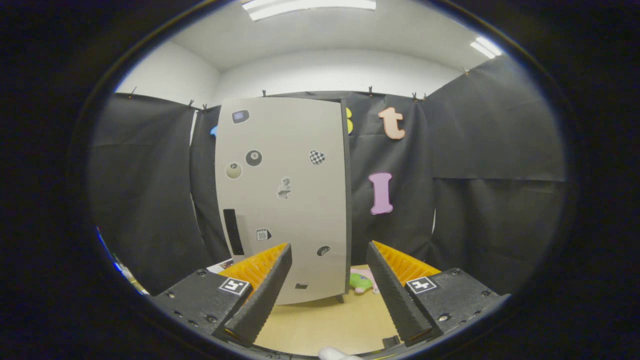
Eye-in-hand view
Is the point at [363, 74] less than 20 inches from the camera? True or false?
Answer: false
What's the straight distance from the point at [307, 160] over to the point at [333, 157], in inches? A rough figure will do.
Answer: 3 inches
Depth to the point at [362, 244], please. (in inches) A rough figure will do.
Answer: 46 inches
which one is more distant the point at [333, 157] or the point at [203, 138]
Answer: the point at [203, 138]
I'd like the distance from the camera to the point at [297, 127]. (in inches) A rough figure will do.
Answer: 17 inches
